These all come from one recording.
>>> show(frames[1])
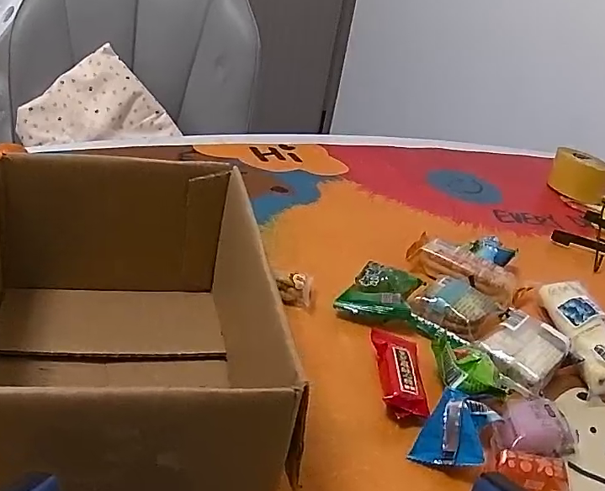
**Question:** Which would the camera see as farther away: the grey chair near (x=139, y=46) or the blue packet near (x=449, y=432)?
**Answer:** the grey chair

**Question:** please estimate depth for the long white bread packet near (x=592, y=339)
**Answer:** 43.4 cm

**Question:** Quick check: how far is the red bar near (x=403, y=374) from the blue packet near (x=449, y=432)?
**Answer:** 5.2 cm

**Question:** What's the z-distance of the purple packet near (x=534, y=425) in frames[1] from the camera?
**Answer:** 34.7 cm

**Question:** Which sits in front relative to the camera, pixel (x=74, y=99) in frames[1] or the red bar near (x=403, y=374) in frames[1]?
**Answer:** the red bar near (x=403, y=374) in frames[1]

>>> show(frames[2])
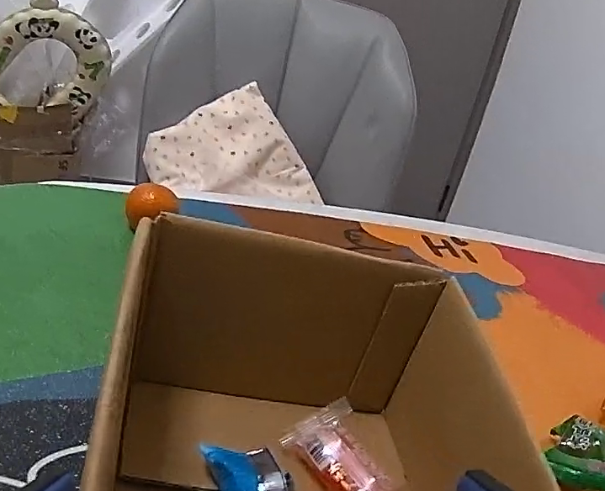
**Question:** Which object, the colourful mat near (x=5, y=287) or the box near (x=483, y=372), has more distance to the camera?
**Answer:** the colourful mat

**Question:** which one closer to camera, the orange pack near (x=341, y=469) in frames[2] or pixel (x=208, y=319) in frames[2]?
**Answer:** the orange pack near (x=341, y=469) in frames[2]

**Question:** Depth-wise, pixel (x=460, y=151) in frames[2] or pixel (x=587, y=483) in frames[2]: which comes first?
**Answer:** pixel (x=587, y=483) in frames[2]

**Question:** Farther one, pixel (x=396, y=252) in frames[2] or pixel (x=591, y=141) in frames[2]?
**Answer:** pixel (x=591, y=141) in frames[2]

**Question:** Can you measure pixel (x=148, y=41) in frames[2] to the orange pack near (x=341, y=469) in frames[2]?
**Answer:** 171.7 cm

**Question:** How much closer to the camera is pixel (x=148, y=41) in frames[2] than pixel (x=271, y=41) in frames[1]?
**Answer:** 38.1 cm

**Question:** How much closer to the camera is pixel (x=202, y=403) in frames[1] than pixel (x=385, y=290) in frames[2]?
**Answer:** 8.9 cm

